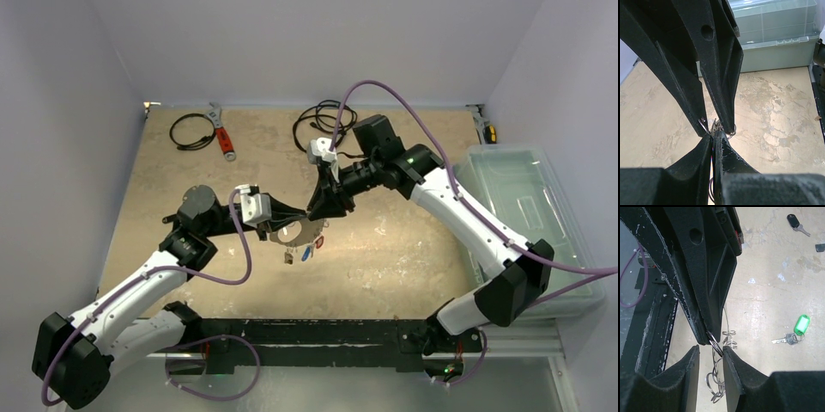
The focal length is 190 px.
Prompt: You're trying to reach the green-tagged key at (796, 331). Move left or right?
Response: I'd say right.

Prompt: What's the distance to the green-tagged key at (796, 331) from the camera position?
Response: Around 15.6 inches.

